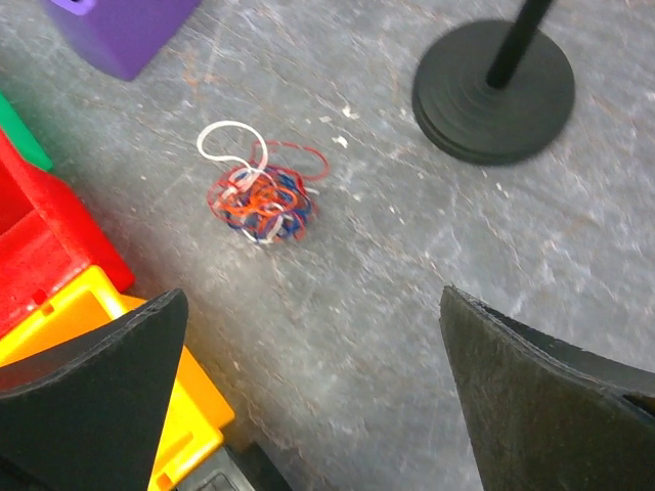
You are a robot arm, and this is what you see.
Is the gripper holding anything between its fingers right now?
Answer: No, there's nothing held between the fingers.
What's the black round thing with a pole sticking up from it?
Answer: The base of a stand
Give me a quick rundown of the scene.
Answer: The camera looks down past two dark gripper fingers at a mottled grey surface with a tangle of coloured string on it. Brightly coloured plastic bins or similar pieces run along the left side, in purple, green, red and yellow. A black round base with a pole stands at the upper right.
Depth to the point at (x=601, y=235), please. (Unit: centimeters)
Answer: Roughly 30.5 cm from the viewpoint.
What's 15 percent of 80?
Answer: 15 percent of 80 is 12.
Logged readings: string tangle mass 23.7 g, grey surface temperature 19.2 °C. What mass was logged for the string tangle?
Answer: 23.7 g
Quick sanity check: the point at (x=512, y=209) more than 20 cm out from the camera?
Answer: yes
